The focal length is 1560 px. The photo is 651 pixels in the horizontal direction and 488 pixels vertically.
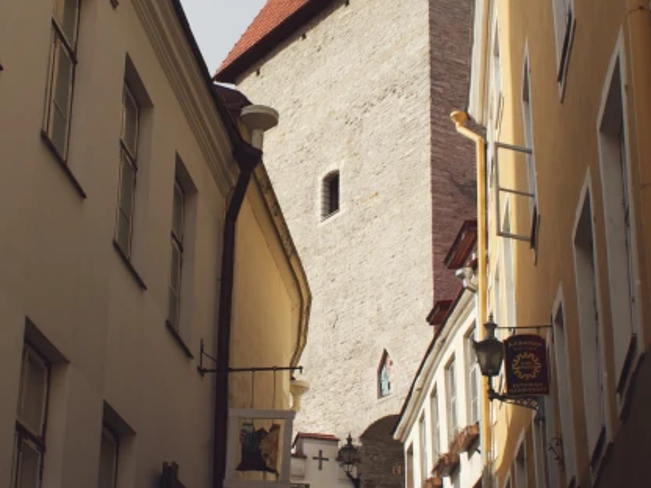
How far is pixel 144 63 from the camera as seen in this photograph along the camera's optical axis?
11373 millimetres

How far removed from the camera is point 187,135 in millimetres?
12815

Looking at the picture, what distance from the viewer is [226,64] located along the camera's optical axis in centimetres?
4893

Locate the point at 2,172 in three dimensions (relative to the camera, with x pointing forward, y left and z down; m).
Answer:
(7.96, 1.66, -0.37)

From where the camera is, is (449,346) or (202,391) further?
(449,346)

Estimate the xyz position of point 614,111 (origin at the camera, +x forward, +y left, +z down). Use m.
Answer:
(8.49, -1.55, -0.71)

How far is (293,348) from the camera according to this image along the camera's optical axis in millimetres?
19689

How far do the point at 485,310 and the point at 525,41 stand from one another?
5432 mm

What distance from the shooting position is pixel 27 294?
8.35 meters

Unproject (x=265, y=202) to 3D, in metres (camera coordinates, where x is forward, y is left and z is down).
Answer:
(15.74, 0.61, -0.42)

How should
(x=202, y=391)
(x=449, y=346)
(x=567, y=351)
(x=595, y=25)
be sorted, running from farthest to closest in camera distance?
(x=449, y=346), (x=202, y=391), (x=567, y=351), (x=595, y=25)

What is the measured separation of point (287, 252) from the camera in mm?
17549

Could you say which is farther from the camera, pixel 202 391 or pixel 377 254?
pixel 377 254

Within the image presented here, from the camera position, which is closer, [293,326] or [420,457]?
[293,326]

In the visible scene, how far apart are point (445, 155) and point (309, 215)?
5.66 m

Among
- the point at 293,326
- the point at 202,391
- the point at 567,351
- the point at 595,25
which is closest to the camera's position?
the point at 595,25

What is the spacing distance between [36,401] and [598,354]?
140 inches

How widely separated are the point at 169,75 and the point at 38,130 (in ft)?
12.0

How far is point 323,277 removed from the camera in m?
39.3

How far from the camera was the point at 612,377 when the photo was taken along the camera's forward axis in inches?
350

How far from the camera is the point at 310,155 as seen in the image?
1646 inches

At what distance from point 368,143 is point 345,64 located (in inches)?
129

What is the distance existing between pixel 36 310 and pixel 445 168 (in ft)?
92.9
